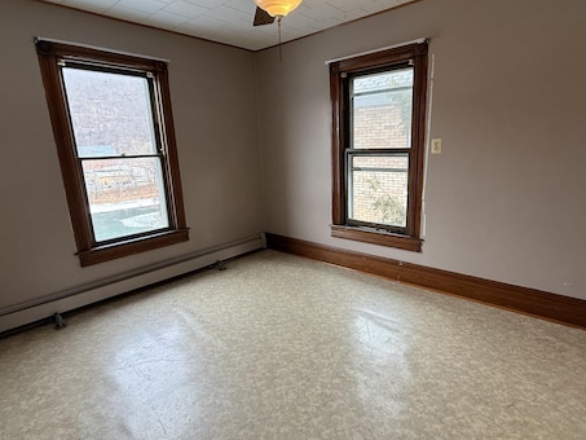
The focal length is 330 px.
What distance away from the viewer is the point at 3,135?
2.56 metres

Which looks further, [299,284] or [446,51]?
[299,284]

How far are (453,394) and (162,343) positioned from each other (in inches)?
76.6

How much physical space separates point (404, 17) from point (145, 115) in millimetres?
2565

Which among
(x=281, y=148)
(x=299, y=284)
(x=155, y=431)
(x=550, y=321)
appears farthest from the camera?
(x=281, y=148)

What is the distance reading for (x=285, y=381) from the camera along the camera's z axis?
1964 mm

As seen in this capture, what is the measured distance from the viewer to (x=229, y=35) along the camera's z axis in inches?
136

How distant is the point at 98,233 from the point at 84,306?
2.12ft

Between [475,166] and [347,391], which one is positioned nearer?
[347,391]

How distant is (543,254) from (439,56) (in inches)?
69.6

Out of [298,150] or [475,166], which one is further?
[298,150]

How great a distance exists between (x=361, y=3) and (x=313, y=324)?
2640mm

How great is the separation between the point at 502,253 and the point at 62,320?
3.62 metres

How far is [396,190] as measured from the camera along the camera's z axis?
127 inches

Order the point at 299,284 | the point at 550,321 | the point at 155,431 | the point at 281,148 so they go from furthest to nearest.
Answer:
the point at 281,148 → the point at 299,284 → the point at 550,321 → the point at 155,431

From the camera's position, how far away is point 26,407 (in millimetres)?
1906

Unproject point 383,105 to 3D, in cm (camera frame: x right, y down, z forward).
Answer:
(89, -111, 317)

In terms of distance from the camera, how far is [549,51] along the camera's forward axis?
2.15m

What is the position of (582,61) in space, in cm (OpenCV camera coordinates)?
(189, -103, 204)

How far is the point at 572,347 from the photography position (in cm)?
207

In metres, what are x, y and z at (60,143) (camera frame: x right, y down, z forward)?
(-1.86, -0.62, 2.79)

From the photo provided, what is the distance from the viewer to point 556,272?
92.1 inches

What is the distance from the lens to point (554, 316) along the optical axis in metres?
2.37
